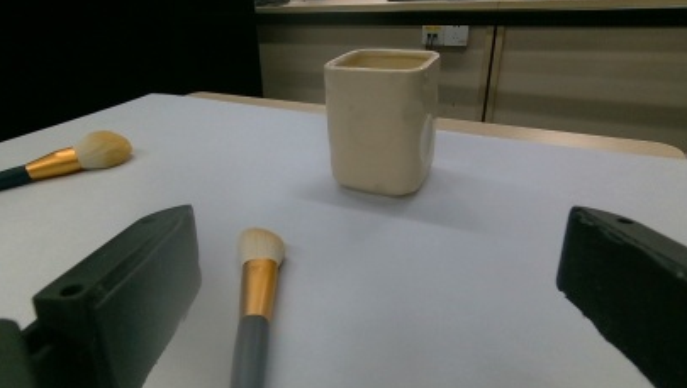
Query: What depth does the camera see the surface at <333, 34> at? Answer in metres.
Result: Around 1.583 m.
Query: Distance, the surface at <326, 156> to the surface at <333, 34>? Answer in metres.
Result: Roughly 1.349 m.
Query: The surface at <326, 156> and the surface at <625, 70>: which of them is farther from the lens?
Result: The surface at <625, 70>, by depth.
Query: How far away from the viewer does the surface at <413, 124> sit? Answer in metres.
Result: Looks like 0.280 m.
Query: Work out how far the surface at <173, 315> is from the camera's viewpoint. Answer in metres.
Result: I'd estimate 0.076 m.
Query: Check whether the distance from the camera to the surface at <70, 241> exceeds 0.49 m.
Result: nope
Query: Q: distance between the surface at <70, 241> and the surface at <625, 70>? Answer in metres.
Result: 1.540 m
